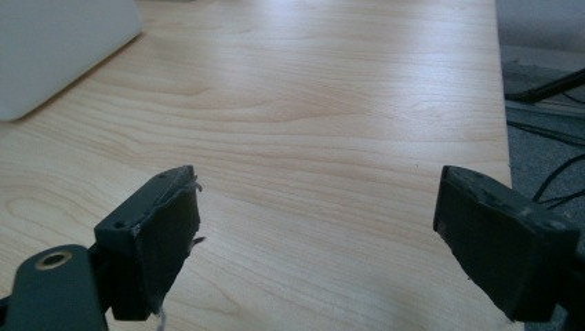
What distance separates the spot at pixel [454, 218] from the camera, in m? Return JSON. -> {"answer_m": 0.083}
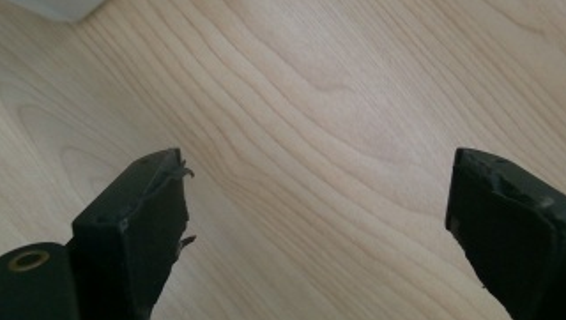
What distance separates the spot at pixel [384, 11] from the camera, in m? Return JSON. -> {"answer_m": 0.196}
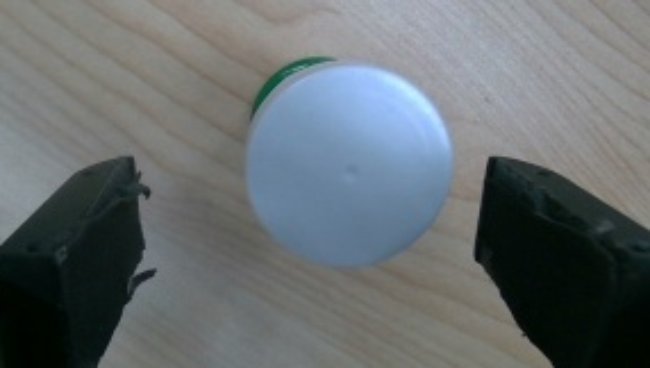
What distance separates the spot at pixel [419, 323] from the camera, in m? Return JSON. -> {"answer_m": 0.169}
